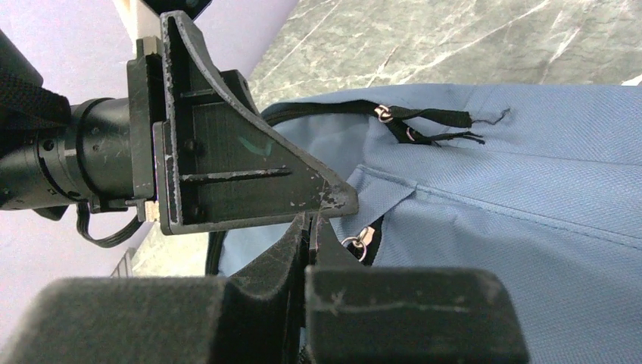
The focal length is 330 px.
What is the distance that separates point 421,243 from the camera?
0.611 feet

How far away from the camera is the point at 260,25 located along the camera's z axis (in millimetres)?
581

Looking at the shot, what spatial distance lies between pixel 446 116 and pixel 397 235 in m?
0.077

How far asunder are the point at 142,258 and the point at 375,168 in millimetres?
593

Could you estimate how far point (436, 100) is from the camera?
216 mm

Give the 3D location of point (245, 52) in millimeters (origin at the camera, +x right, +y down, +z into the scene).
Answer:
(-147, -230, 591)

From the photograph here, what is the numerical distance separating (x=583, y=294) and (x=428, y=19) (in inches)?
12.64

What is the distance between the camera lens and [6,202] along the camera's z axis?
17.4 centimetres

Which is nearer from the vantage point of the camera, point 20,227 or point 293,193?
point 293,193

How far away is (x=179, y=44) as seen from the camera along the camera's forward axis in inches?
5.83

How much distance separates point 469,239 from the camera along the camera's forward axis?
0.565ft

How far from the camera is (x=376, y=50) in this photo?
400mm

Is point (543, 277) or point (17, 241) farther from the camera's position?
point (17, 241)

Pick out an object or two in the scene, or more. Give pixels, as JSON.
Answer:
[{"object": "zip ring", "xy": [356, 243]}]

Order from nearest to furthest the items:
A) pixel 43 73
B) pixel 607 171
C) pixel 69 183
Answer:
1. pixel 607 171
2. pixel 69 183
3. pixel 43 73

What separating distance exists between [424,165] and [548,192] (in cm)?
6.5

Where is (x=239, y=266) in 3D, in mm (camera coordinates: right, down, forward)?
(-89, 88, 334)

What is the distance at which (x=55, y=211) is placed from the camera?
19.1 cm
